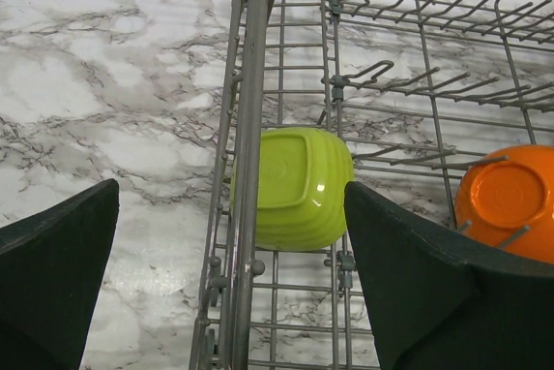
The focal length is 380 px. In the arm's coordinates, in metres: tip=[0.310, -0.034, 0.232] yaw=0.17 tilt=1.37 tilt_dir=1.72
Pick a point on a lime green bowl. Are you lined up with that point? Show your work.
Lime green bowl: pixel (306, 162)
Spot straight below the gripper: (212, 278)
Error right in the image ≈ 0.060 m
Error up in the image ≈ 0.063 m
Image right, in the arm's axes = (cos(yaw), sin(yaw)) = (cos(0.17), sin(0.17)) = (0.986, 0.169)
Image up, in the arm's axes = (-sin(yaw), cos(yaw)) = (-0.169, 0.986)
Move = error right * image right + error up * image up = 0.060 * (0.986, 0.169) + 0.063 * (-0.169, 0.986) = (0.049, 0.072) m
New position = tip + move = (0.310, -0.034) + (0.049, 0.072) = (0.359, 0.038) m
Length of the move = sqrt(0.049^2 + 0.072^2) = 0.087 m
Lined up (within 0.02 m)? 0.087 >= 0.02, so no
